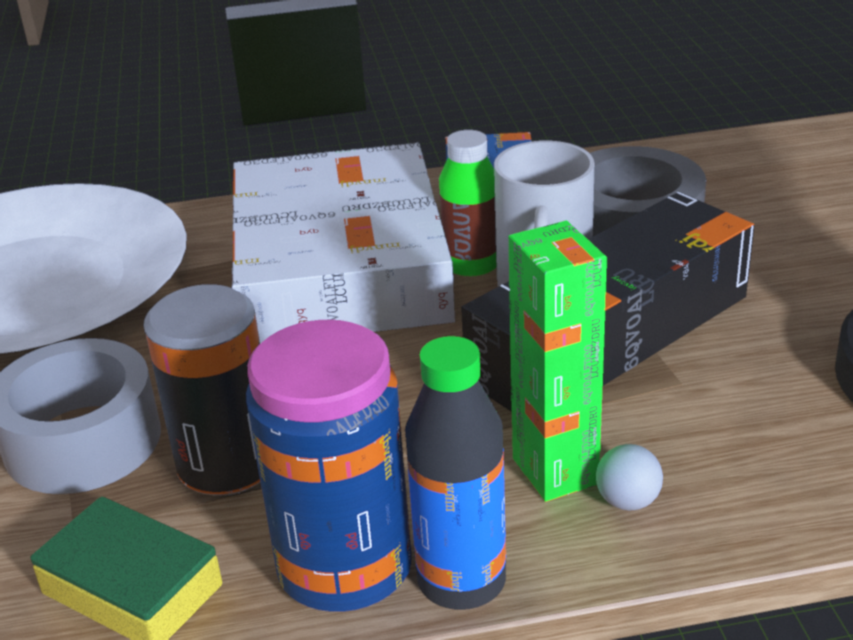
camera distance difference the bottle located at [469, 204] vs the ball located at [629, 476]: 215 millimeters
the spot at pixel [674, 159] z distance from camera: 1014 millimeters
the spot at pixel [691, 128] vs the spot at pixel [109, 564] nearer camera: the spot at pixel [109, 564]
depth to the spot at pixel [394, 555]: 678 millimeters
